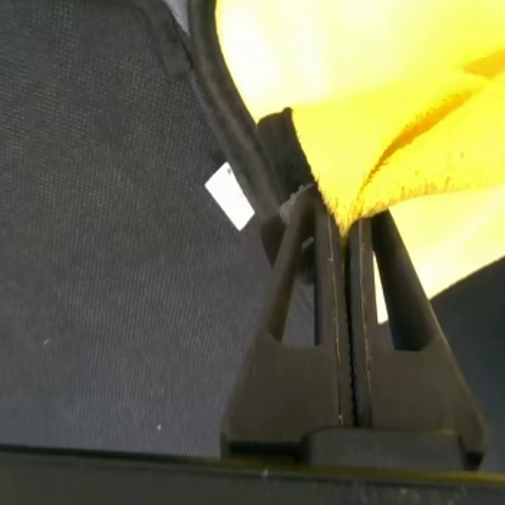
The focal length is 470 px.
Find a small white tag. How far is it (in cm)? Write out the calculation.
Location: (224, 188)
Edges: (215, 173), (249, 218)
Apparent span = sqrt((249 - 215)**2 + (218 - 173)**2) = 56 px
True span ~ 2.3 cm
Distance from the camera = focal length * true span / apparent span = 470 * 2.3 / 56 = 19.3 cm
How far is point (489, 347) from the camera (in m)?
0.227
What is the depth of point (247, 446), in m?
0.078
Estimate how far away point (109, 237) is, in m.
0.203
